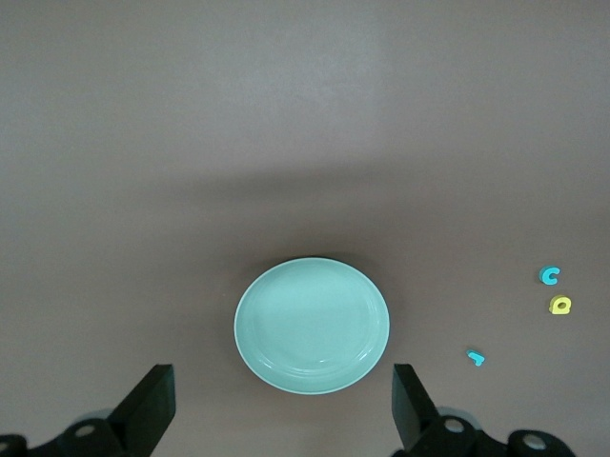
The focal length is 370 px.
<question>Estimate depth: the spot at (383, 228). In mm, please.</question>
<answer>459 millimeters</answer>
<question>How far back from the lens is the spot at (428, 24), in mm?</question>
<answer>394 millimeters</answer>
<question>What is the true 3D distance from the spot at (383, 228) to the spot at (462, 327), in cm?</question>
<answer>18.2 centimeters</answer>
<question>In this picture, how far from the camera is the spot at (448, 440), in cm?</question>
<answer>9.8 centimeters</answer>
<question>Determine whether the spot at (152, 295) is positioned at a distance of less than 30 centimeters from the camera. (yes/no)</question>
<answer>no</answer>
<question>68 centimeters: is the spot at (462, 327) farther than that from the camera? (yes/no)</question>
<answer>no</answer>
